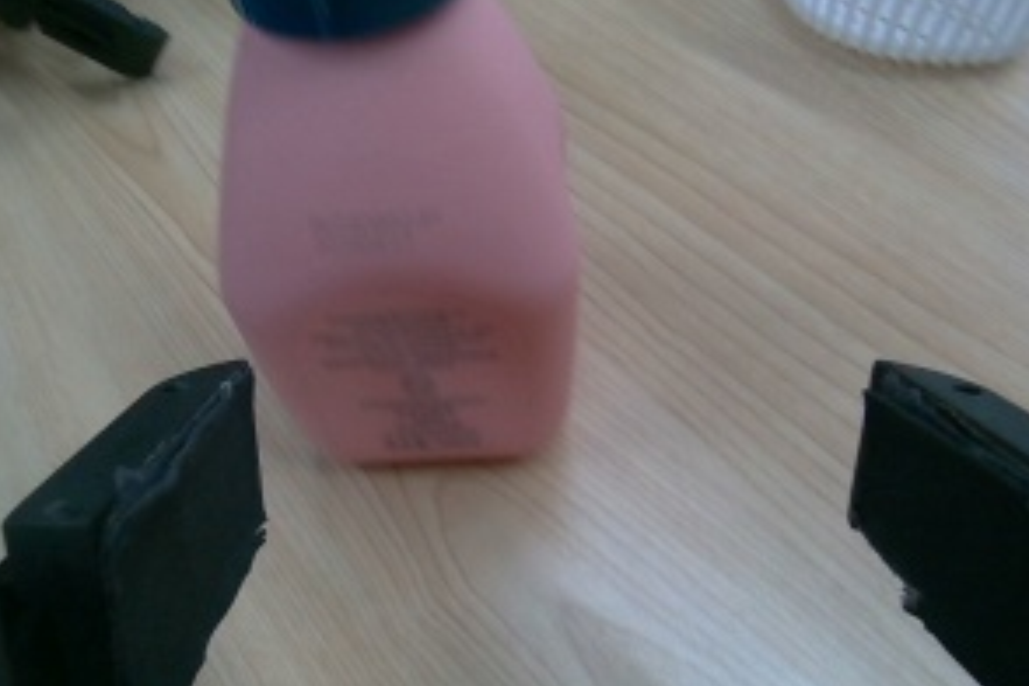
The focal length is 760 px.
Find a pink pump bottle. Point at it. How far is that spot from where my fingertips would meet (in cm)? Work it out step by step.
Where the fingertips would meet: at (548, 400), depth: about 11.2 cm
Pink pump bottle: at (400, 225), depth: about 12.5 cm
Ahead = object depth - fingertip depth = 12.5 - 11.2 = 1.3 cm
Right of the fingertips: about -2.3 cm
Down from the fingertips: about -2.8 cm
Distance = sqrt(ahead^2 + right^2 + down^2) = sqrt(1.3^2 + (-2.3)^2 + (-2.8)^2) = 3.8 cm
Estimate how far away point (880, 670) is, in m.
0.159
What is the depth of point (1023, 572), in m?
0.071
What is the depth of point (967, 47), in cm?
25.5
